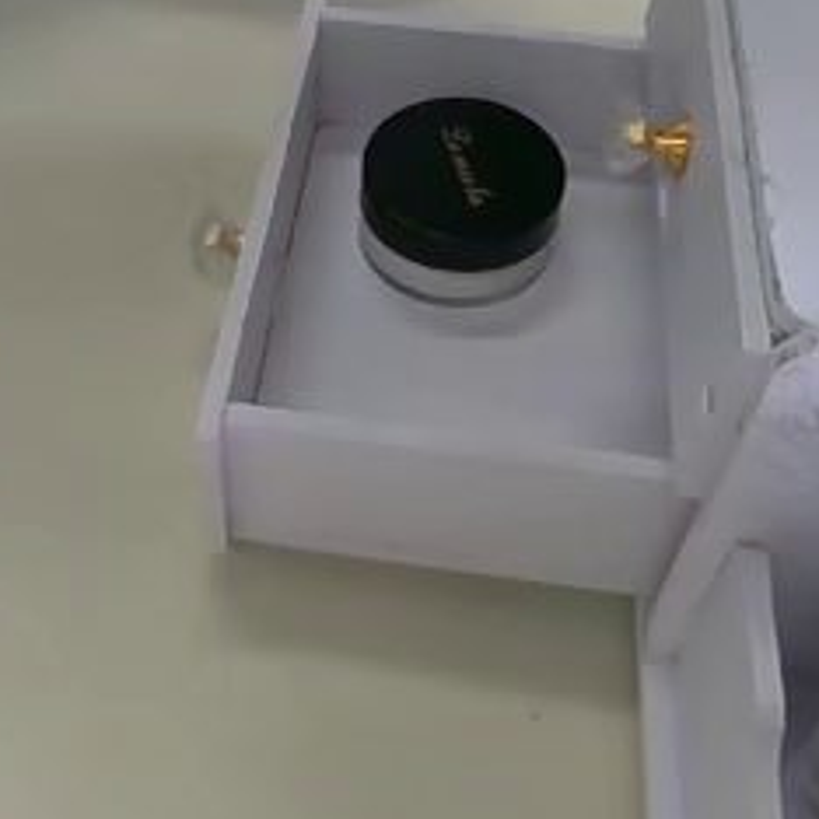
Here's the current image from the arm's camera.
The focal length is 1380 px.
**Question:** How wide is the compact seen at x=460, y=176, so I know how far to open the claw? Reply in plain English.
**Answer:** 4.6 centimeters wide.

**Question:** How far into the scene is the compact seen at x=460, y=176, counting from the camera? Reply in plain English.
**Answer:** Close to 32.6 centimeters.

